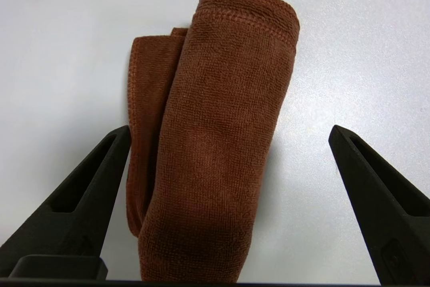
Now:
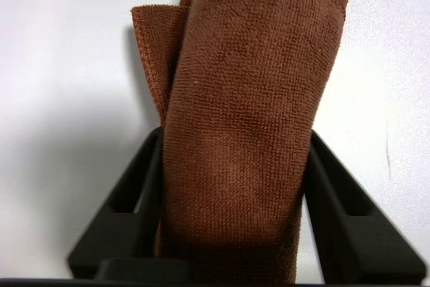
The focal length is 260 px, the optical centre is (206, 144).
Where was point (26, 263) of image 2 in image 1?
hidden
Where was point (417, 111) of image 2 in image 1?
[358, 120]
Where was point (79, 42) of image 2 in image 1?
[91, 62]
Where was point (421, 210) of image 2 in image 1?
hidden
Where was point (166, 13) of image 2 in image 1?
[157, 43]
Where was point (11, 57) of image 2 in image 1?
[40, 73]
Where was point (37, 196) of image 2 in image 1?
[55, 182]
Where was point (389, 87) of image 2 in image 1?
[336, 101]
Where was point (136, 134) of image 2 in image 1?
hidden
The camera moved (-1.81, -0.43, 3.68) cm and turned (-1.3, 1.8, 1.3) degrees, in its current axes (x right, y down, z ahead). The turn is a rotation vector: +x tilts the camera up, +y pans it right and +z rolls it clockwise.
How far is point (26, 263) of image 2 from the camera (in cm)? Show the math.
Match in image 1: hidden, so can't triangulate
Estimated depth ≈ 14.8 cm
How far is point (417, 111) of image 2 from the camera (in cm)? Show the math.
Match in image 1: (358, 120)
Lens distortion: small
Corrected for the turn = (358, 120) rotated by (1.3, -1.8, -1.3) degrees = (347, 111)
Parallax in x = 347 - 417 = -70 px
Pixels from centre = 347 - 206 = 141 px
Depth = (focal length * move right - pixels from centre * move ahead) / parallax = (260 * (-1.81) - 141 * 3.68) / (-70) = (-470.6 - 518.88) / (-70) = -989.48 / (-70) = 14.1 cm
